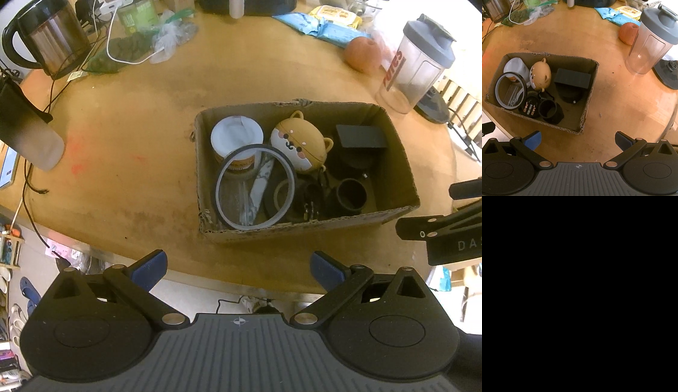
What is the depth value of the bear-faced case at pixel column 298, row 145 in cm? No need to be exact. Don't use digits.
twenty-two centimetres
Depth of the white-lidded tub at pixel column 237, row 136 from the viewer in cm? No need to be exact. Don't use digits.
twenty-two centimetres
What is the distance between the black block at pixel column 360, row 137 and the bear-faced case at pixel column 298, row 145, measured point to point in cm? No need to be exact. Don't use digits.
eight centimetres
Can you tell me whether the black block at pixel column 360, row 137 or pixel column 101, row 230 is closer to the camera?
the black block at pixel column 360, row 137
